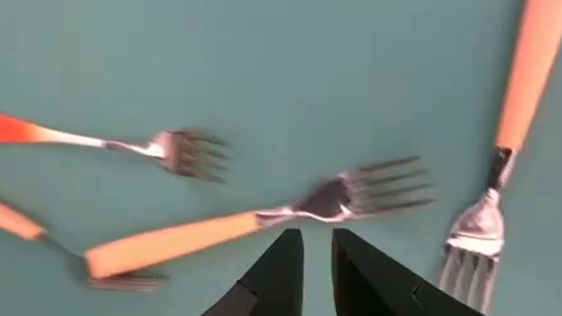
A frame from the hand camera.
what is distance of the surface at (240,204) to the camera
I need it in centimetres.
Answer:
23.8 cm.
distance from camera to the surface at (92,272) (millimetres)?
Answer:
263 mm.
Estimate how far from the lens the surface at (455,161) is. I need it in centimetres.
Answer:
20.2 cm.
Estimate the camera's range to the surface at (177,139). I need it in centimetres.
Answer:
24.2 cm.
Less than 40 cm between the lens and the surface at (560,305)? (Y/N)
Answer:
Y.
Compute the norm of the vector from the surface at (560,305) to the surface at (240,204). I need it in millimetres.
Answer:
166 mm.
